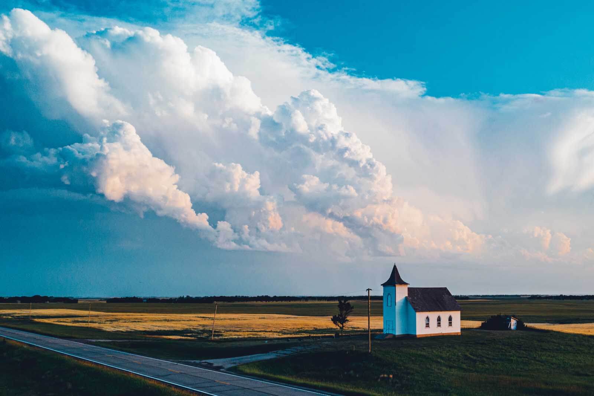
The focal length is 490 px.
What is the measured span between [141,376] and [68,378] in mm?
6166

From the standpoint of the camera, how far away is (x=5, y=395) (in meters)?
36.0

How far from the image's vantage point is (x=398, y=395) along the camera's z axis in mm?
38219

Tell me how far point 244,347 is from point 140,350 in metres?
12.2

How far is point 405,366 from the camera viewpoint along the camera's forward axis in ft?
162

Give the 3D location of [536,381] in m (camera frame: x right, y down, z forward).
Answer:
(22.56, 17.28, 45.94)

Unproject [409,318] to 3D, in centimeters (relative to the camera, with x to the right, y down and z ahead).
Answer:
(1543, 1645, 6681)

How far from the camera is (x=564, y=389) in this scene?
42.4m

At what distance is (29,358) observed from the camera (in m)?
46.7

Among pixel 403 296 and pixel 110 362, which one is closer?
pixel 110 362

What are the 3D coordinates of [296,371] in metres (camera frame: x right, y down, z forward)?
(-0.05, 16.59, 46.62)

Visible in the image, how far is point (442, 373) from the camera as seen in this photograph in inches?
1897

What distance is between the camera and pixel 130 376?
36.7m

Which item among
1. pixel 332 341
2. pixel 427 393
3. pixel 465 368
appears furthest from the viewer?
pixel 332 341

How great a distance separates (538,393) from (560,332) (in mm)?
42709

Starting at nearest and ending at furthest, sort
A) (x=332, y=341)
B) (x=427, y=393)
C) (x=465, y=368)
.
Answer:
(x=427, y=393), (x=465, y=368), (x=332, y=341)

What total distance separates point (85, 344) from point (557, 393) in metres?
50.9

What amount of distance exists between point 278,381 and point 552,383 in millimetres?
26029

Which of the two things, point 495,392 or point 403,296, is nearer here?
point 495,392

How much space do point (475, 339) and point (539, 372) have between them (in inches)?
559

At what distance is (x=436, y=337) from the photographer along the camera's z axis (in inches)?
2625

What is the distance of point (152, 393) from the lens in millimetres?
32281
